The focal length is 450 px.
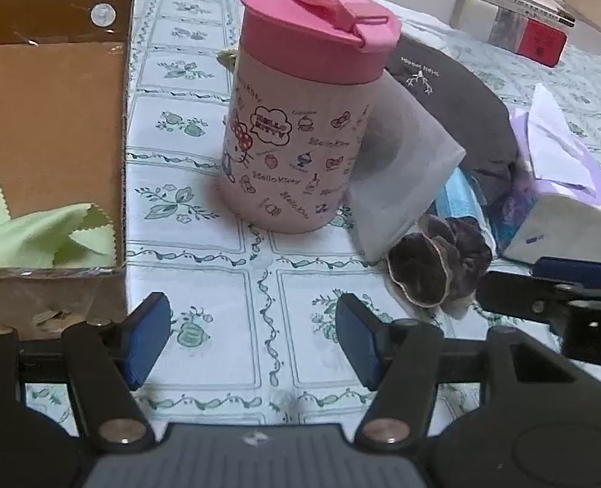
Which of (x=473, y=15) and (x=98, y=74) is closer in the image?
(x=98, y=74)

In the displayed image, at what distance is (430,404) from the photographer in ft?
0.237

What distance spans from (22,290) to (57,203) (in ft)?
0.381

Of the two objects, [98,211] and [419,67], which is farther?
[419,67]

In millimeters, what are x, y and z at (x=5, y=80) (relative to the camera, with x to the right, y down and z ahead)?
(-251, -135, 307)

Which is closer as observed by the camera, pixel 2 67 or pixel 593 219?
pixel 593 219

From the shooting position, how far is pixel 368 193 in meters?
0.282

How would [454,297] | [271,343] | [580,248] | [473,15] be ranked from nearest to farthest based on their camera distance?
[271,343] → [454,297] → [580,248] → [473,15]

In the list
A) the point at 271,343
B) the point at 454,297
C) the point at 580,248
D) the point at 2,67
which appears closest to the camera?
the point at 271,343

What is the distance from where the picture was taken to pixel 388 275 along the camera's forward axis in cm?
27.7

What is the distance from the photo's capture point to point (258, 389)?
0.682 feet

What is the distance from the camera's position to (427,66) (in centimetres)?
31.6

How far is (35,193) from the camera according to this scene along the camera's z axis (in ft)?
0.801

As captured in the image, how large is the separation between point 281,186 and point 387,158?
2.61 inches

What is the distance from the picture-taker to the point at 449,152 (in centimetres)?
22.2

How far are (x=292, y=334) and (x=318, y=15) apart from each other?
16.3 centimetres

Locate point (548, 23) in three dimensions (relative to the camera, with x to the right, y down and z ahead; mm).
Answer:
(460, -377, 653)

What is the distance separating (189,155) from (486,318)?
0.758 ft

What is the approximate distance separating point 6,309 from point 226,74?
310 millimetres

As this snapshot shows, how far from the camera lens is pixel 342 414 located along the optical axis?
0.686ft

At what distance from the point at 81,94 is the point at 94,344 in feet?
0.991

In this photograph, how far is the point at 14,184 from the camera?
0.799 ft

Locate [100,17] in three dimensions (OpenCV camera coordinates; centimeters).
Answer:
(-19.1, -21.6, 36.3)
